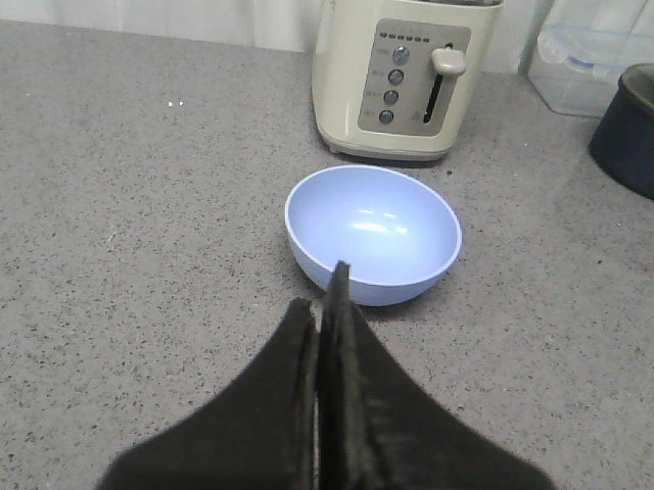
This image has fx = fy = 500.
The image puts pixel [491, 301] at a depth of 40.2 centimeters.
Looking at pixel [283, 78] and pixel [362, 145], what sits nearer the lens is pixel [362, 145].
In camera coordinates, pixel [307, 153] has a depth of 52.7 centimeters.
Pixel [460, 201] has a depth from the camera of 49.6 centimeters.
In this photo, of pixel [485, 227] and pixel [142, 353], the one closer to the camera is pixel [142, 353].
